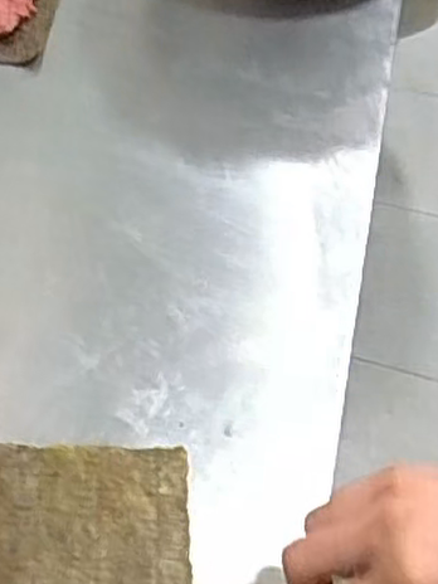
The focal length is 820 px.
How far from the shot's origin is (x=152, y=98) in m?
0.65

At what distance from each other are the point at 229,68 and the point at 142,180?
0.492 feet

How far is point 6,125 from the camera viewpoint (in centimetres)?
61.6

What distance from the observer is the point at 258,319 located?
0.55 metres

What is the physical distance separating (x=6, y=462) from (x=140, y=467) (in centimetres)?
7.4

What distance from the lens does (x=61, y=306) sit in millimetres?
529

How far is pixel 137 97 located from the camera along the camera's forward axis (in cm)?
64.9

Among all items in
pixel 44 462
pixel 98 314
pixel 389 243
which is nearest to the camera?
pixel 44 462

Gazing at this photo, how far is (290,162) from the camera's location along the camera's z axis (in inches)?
24.82

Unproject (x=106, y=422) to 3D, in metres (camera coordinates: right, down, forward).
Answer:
(-0.066, 0.075, 0.479)

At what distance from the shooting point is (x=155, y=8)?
0.73m

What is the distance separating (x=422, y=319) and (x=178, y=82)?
3.366ft

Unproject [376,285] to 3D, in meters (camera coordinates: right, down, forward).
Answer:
(0.292, -0.018, 1.609)

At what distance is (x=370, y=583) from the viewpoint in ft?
1.17

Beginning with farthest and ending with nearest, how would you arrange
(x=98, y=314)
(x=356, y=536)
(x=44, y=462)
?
(x=98, y=314) → (x=44, y=462) → (x=356, y=536)

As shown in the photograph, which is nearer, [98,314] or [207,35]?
[98,314]

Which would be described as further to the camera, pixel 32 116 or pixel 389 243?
pixel 389 243

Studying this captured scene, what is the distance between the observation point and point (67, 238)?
56.2 cm

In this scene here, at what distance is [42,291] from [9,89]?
0.658 feet

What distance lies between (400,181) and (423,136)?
148 mm

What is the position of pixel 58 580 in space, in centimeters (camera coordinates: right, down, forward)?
(-8.2, 14.5, 42.2)

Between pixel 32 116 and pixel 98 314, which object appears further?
pixel 32 116

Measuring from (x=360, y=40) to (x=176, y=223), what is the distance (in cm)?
28.0
